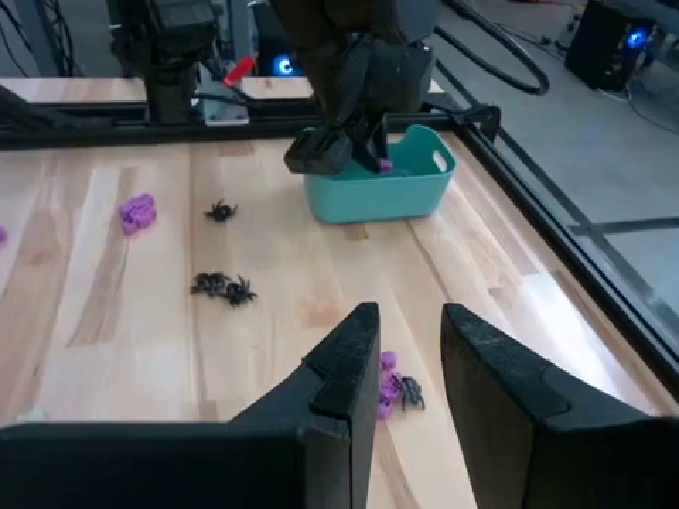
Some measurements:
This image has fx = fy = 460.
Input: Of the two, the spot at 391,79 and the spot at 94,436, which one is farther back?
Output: spot at 391,79
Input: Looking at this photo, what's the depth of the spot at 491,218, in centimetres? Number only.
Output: 49.2
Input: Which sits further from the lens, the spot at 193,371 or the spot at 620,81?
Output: spot at 620,81
